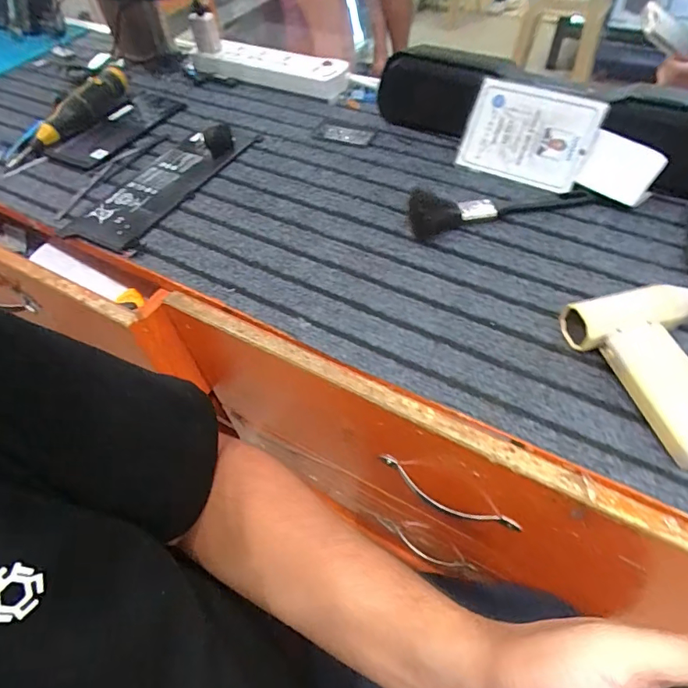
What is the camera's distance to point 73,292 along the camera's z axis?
461 millimetres

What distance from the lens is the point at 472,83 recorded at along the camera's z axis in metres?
0.570

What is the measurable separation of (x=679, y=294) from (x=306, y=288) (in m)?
0.315

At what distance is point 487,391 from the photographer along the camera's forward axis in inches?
14.27

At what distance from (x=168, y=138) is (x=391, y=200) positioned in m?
0.334

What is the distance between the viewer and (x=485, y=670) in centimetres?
20.2

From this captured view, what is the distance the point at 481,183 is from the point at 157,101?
0.510 metres

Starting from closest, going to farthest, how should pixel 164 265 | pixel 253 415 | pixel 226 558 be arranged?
pixel 226 558, pixel 164 265, pixel 253 415

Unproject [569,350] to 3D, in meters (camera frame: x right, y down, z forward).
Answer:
(0.187, 0.006, 0.380)

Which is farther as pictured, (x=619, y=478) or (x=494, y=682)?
(x=619, y=478)

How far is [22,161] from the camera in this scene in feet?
2.004

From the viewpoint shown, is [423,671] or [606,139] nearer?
[423,671]

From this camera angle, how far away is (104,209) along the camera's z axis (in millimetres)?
523

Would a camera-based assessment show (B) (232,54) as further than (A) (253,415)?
Yes

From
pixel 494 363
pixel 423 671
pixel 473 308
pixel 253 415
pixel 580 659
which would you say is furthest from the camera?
pixel 253 415

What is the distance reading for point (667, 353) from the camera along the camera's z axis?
0.344 m

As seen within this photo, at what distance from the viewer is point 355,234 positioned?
48.5 centimetres

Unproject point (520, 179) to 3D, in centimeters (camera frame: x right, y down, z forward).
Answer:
(20.1, -18.6, 51.9)

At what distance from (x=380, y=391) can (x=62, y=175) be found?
51.3 centimetres

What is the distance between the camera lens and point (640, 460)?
1.062 ft

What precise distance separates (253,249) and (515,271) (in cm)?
26.5

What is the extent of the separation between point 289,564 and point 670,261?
0.435m

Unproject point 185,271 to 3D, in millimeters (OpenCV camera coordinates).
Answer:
(-162, -74, 467)
